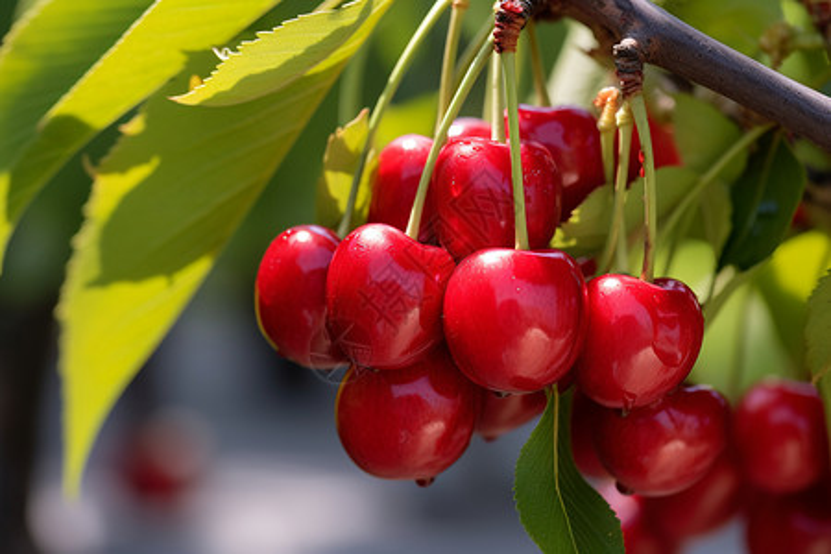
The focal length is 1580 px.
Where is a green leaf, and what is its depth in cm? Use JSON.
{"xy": [601, 204], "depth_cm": 27.4}
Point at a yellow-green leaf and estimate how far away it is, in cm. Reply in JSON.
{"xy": [344, 174], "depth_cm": 27.8}
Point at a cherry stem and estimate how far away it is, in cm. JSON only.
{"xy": [444, 135], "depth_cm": 26.2}
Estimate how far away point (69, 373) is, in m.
0.34
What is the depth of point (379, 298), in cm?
25.2
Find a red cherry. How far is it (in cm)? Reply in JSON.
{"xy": [298, 296], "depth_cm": 27.0}
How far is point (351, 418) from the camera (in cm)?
26.9
